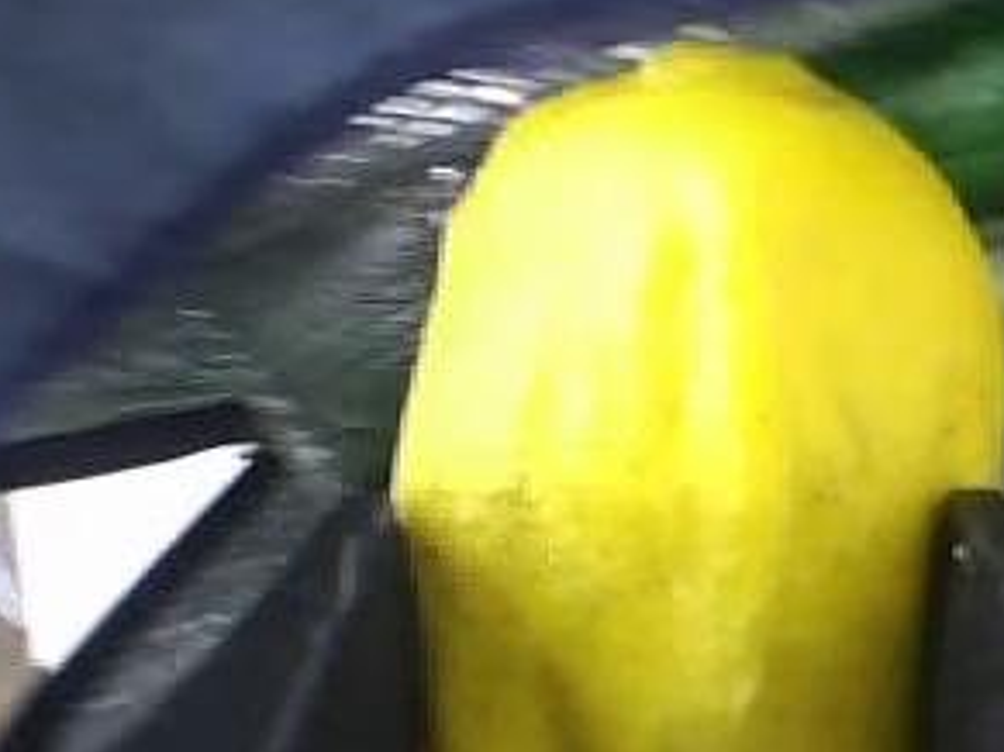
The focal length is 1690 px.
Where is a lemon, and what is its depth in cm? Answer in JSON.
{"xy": [715, 370], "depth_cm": 10.3}
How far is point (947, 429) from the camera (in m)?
0.112
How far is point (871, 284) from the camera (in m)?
0.108
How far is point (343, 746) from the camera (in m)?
0.094
